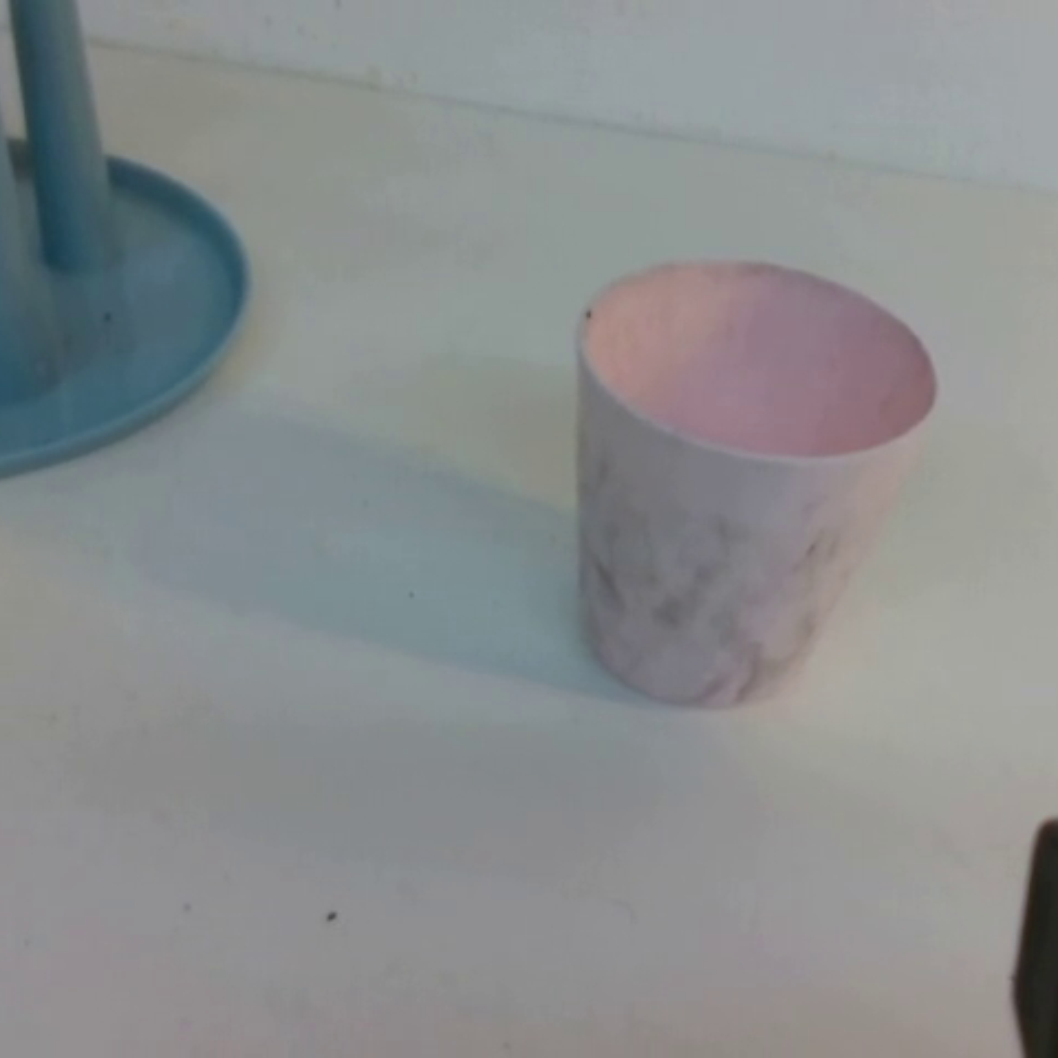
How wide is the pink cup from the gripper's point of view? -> 7.1 centimetres
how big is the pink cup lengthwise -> 10.8 centimetres
